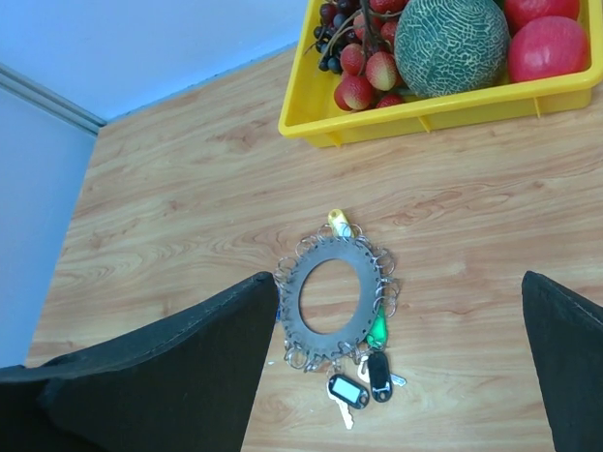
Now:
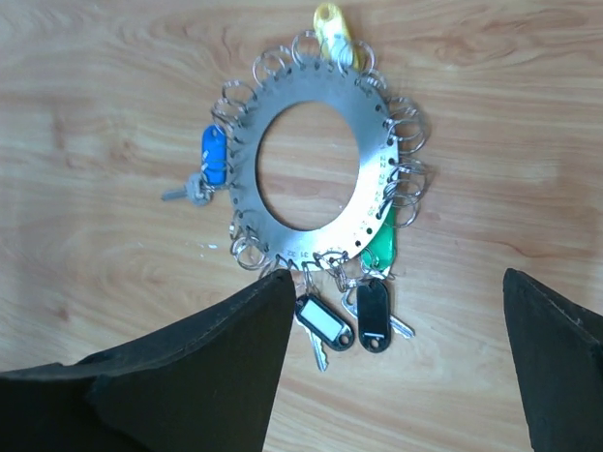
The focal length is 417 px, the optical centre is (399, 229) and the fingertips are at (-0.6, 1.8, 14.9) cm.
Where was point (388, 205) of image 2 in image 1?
[378, 304]
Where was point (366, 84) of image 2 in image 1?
[359, 243]
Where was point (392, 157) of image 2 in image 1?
[377, 277]
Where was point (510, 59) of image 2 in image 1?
[430, 217]
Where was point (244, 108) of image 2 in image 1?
[291, 272]
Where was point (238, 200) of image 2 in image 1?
[288, 327]
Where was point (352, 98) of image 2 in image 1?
[352, 252]
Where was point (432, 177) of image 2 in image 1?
[401, 285]
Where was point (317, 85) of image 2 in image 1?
[333, 250]
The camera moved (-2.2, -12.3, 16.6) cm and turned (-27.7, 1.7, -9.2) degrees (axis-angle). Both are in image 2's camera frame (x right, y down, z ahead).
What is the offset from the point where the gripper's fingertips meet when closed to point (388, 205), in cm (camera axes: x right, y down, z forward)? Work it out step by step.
Same point in image 1: (378, 304)
Lens distortion: small
Without the rotation = (378, 304) rotated by (27.7, -1.7, 9.2) degrees = (369, 93)
Parallax in y = 93 - 205 = -112 px
Pixels from centre = 93 - 229 = -136 px
Depth = (focal length × move down - pixels from centre × move ahead) / parallax = (417 × (-12.3) - (-136) × 16.6) / (-112) = (-5129.1 - (-2257.6)) / (-112) = -2871.5 / (-112) = 25.6 cm
Right of the camera = (x - centre x) × depth / focal length = (388 - 399) × 25.6 / 417 = -0.7 cm
Down from the camera = (y - centre y) × depth / focal length = (205 - 229) × 25.6 / 417 = -1.5 cm
From the fingertips = (right, down, depth) - fingertips = (-0.7, -1.5, 25.6) - (-0.6, 1.8, 14.9) = (-0.1, -3.3, 10.7) cm
If I closed now, would that point be between the fingertips? no
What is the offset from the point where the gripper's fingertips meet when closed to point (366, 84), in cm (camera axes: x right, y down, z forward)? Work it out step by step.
Same point in image 1: (359, 243)
Lens distortion: small
Without the rotation = (359, 243) rotated by (27.7, -1.7, 9.2) degrees = (357, 19)
Parallax in y = 19 - 84 = -65 px
Pixels from centre = 19 - 229 = -210 px
Depth = (focal length × move down - pixels from centre × move ahead) / parallax = (417 × (-12.3) - (-210) × 16.6) / (-65) = (-5129.1 - (-3486)) / (-65) = -1643.1 / (-65) = 25.3 cm
Right of the camera = (x - centre x) × depth / focal length = (366 - 399) × 25.3 / 417 = -2.0 cm
Down from the camera = (y - centre y) × depth / focal length = (84 - 229) × 25.3 / 417 = -8.8 cm
From the fingertips = (right, down, depth) - fingertips = (-2.0, -8.8, 25.3) - (-0.6, 1.8, 14.9) = (-1.4, -10.6, 10.4) cm
If I closed now, would that point be between the fingertips? no
